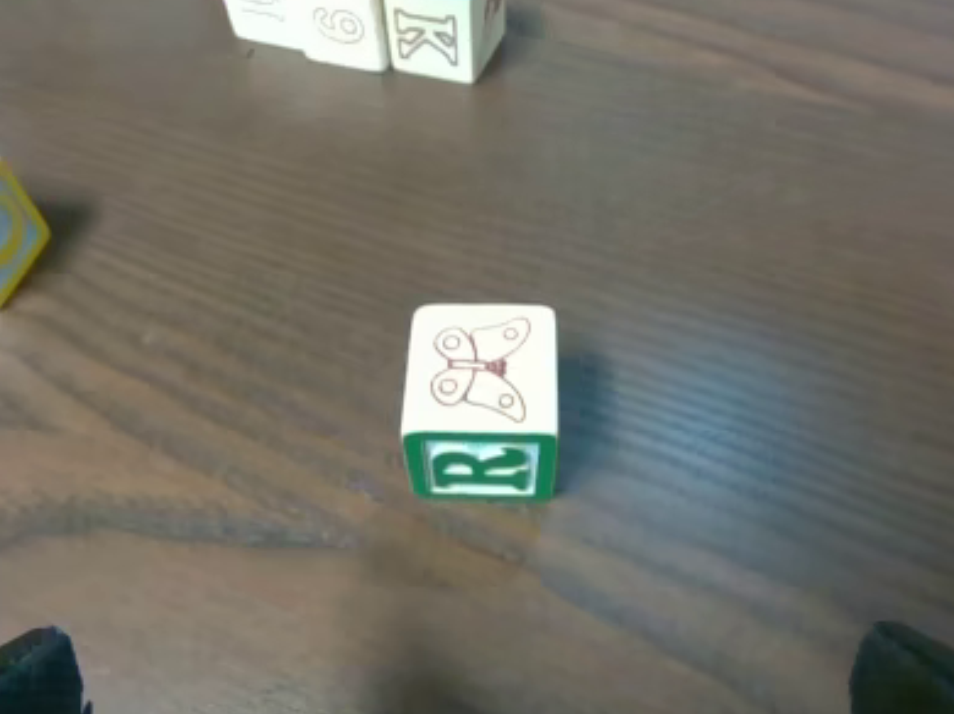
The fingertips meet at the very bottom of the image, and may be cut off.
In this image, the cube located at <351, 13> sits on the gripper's left.
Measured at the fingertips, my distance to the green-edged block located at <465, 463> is 6.8 centimetres.
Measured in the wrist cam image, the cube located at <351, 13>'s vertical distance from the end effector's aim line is 7.7 centimetres up.
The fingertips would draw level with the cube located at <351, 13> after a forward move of 19.7 centimetres.
